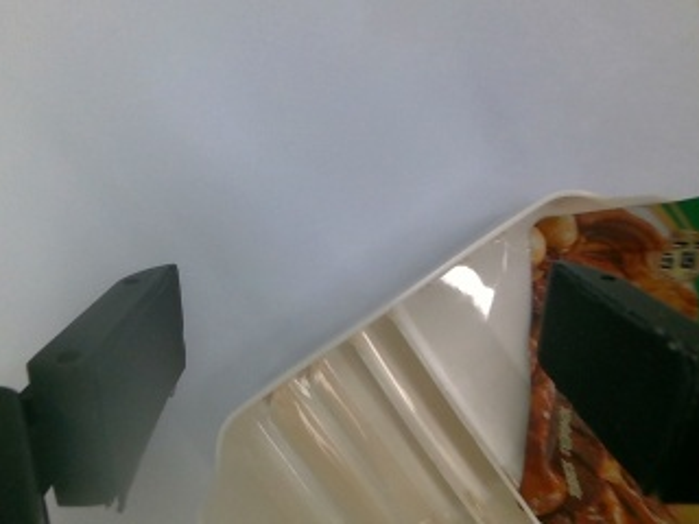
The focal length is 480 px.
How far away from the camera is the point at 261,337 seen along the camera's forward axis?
0.281 meters

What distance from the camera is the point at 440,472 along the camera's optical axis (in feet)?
0.920

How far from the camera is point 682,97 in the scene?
287 millimetres

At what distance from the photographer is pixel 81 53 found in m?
0.262

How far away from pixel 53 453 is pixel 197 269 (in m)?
0.218

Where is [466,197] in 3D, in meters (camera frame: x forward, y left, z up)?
(0.283, -0.068, 0.038)

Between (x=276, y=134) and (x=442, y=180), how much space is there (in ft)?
0.329

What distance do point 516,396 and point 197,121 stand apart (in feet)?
0.801

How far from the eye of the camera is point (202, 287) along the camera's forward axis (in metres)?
0.277

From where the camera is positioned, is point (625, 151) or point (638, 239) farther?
point (625, 151)

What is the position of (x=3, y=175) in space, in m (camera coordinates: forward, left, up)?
(0.266, 0.204, 0.051)

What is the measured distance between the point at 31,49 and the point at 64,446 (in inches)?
11.18

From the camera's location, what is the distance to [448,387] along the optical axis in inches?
10.95

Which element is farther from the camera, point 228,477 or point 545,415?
point 545,415

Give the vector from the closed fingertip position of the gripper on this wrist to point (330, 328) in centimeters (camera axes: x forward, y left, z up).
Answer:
(17.0, 1.3, -3.3)

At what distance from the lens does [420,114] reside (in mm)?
278

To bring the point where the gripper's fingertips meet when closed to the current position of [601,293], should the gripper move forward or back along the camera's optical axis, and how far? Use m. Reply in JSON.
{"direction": "back", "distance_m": 0.029}

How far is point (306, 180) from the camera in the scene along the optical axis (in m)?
0.276

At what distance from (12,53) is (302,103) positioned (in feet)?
0.557

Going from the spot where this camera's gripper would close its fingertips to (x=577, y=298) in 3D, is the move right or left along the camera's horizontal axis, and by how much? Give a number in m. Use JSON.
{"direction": "right", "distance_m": 0.040}

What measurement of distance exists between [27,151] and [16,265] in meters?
0.068

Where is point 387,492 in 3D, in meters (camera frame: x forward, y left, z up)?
(0.279, -0.022, -0.135)

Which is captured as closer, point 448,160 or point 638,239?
point 638,239

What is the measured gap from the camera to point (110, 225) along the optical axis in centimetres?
27.2

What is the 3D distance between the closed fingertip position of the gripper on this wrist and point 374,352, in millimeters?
167
